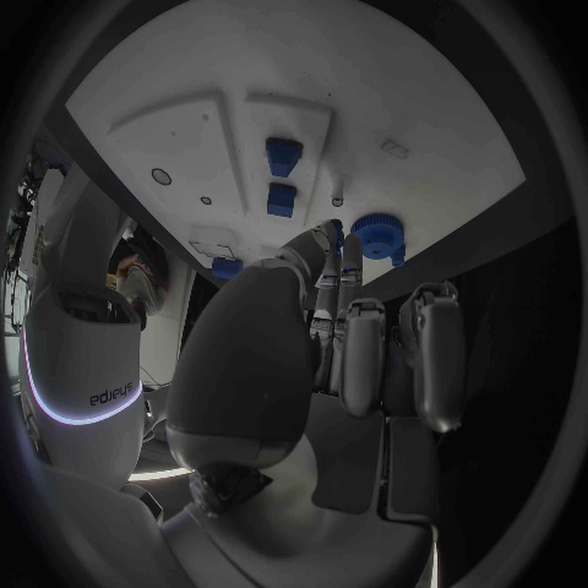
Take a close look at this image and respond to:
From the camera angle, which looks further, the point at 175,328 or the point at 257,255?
the point at 175,328

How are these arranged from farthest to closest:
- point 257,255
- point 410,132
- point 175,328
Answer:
point 175,328 > point 257,255 > point 410,132

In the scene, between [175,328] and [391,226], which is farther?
[175,328]

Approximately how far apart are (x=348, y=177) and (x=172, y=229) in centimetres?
25.6

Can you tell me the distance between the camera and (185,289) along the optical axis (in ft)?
4.397

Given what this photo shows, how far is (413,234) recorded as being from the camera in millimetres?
151

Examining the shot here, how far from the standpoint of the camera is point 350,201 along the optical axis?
13.5cm

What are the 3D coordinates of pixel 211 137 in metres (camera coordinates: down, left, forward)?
(-0.083, 0.056, 0.083)

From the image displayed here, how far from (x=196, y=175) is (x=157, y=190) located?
2.36 inches

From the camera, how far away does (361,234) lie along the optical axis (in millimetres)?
155

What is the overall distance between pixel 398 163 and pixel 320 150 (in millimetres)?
56

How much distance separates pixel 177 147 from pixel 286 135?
8.2cm

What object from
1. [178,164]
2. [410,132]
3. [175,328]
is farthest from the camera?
[175,328]

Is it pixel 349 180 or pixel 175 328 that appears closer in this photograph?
pixel 349 180

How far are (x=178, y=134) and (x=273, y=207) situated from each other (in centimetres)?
8.4

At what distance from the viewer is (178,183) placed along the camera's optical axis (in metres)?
0.118

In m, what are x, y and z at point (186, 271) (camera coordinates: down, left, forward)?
(-0.169, 1.011, 1.337)

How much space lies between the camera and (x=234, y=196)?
13.7 centimetres

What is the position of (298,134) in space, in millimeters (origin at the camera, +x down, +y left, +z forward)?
(-75, -1, 81)

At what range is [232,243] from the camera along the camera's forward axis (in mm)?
216

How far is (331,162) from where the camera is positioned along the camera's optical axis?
0.104m

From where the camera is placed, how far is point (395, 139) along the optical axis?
7.6 cm

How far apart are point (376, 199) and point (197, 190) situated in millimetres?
162
